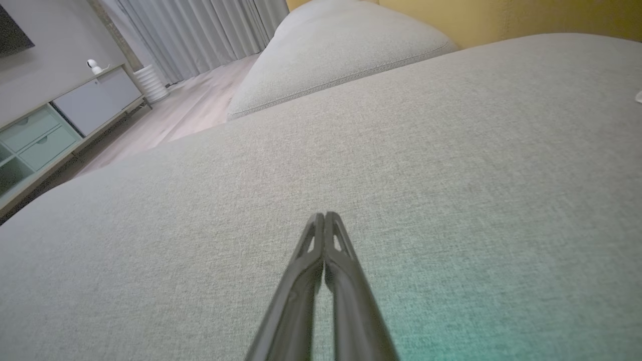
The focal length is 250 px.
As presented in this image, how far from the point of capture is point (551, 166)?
14.7cm

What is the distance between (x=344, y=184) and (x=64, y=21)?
3.46 m

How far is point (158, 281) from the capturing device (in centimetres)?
17.5

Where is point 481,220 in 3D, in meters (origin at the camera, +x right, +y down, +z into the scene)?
(0.089, 0.011, 0.137)

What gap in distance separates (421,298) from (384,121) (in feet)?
0.54

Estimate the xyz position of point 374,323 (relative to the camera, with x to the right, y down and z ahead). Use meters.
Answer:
(0.013, 0.029, 0.058)

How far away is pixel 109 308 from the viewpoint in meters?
0.17

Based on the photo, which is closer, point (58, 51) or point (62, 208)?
point (62, 208)

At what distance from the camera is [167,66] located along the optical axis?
332.9 centimetres

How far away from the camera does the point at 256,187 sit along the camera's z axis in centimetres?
21.4

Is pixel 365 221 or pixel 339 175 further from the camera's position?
pixel 339 175

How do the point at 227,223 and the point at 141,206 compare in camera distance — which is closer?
the point at 227,223

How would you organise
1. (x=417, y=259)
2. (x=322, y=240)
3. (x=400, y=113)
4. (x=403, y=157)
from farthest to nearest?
(x=400, y=113), (x=403, y=157), (x=417, y=259), (x=322, y=240)

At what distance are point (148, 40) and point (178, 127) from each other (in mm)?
2316

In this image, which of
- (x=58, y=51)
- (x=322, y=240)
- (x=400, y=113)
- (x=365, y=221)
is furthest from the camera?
(x=58, y=51)

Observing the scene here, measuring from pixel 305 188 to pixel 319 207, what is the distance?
0.085ft

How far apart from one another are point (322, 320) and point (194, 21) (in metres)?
3.98

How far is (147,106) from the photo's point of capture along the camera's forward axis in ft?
9.00

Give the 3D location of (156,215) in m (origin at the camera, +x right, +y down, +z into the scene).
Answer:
(-0.156, 0.014, 0.232)

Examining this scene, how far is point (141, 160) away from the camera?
1.248 feet

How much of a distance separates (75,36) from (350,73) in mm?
3169

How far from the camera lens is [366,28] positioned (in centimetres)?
63.3

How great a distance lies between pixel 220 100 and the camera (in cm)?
200.1
